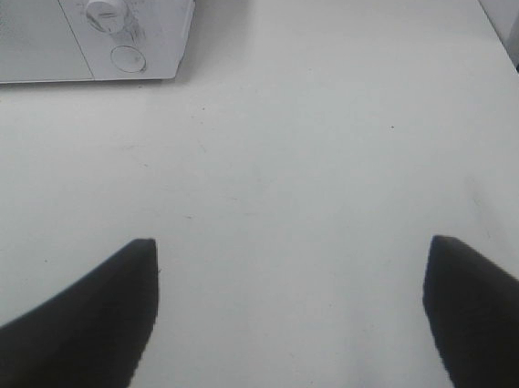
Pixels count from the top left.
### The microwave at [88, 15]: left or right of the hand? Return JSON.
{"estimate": "left"}

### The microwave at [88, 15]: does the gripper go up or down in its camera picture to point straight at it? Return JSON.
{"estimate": "up"}

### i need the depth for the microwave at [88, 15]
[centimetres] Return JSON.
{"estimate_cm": 43.9}

